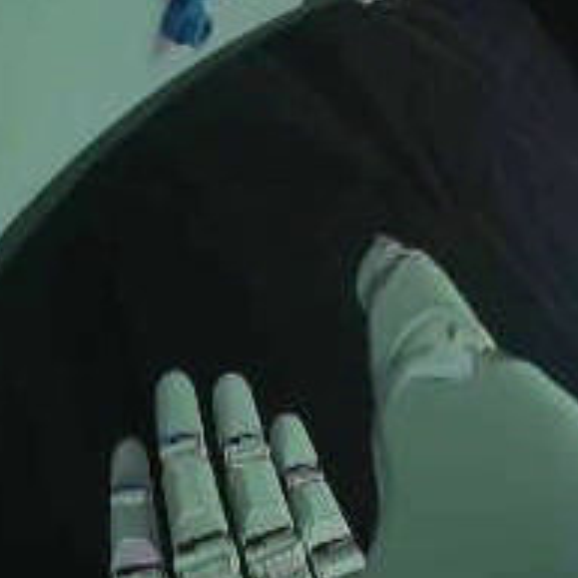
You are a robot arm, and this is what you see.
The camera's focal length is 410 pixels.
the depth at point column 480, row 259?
about 85.3 centimeters
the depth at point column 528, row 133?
about 125.8 centimeters
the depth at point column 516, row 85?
about 138.7 centimeters
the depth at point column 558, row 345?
about 85.3 centimeters
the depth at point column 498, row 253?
about 89.6 centimeters
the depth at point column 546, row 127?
about 136.4 centimeters
